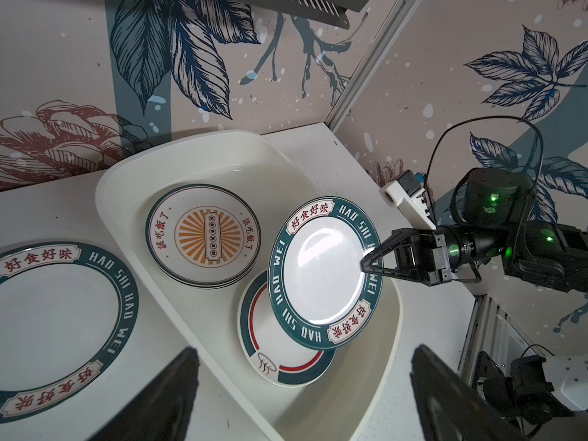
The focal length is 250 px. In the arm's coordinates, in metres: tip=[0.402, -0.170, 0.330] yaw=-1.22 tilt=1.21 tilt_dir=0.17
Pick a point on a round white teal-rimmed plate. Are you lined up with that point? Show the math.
Round white teal-rimmed plate: at (287, 363)
Spot straight below the gripper: (194, 417)
Gap right in the image ≈ 0.122 m
Gap up in the image ≈ 0.065 m
Image right, in the arm's axes = (cos(yaw), sin(yaw)) = (cos(-1.22), sin(-1.22)) = (0.344, -0.939)
Image up, in the arm's axes = (-sin(yaw), cos(yaw)) = (0.939, 0.344)
Move = gap right × image right + gap up × image up = 0.122 × (0.344, -0.939) + 0.065 × (0.939, 0.344) = (0.103, -0.092) m
New position = tip + move = (0.402, -0.170) + (0.103, -0.092) = (0.505, -0.262) m
Distance to move = √(0.103² + (-0.092)²) = 0.138 m
Lined up (within 0.02 m)? 0.138 ≥ 0.02, so no
